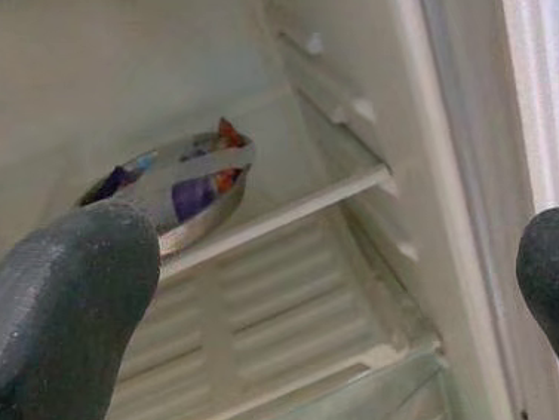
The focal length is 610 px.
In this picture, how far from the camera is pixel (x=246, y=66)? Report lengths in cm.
Approximately 63.6 cm.

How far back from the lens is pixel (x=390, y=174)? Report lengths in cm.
Approximately 44.5 cm.

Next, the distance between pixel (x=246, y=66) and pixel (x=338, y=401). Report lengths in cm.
Approximately 34.9 cm.

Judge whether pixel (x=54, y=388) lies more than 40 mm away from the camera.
Yes.

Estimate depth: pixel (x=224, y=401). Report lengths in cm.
Approximately 52.5 cm.

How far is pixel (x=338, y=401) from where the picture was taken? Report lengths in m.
Approximately 0.539 m.

